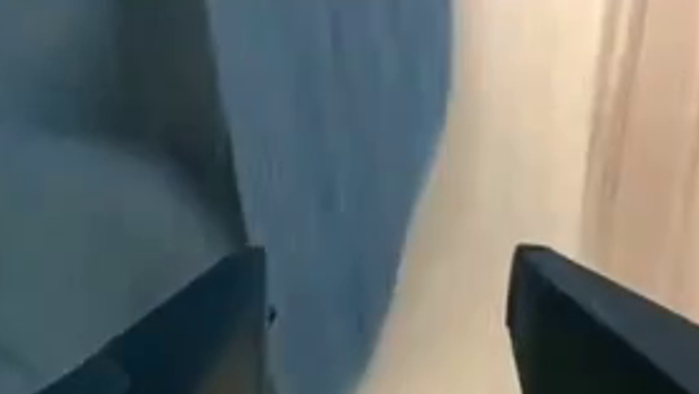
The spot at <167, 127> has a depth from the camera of 17.0 cm.
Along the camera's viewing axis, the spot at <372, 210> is 16.9 cm out.
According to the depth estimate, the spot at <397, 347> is 17.2 cm from the camera.
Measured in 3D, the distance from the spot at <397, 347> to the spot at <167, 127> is 6.6 cm.
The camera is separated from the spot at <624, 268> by 16.8 cm.
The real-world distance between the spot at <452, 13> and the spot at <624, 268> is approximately 6.2 cm.
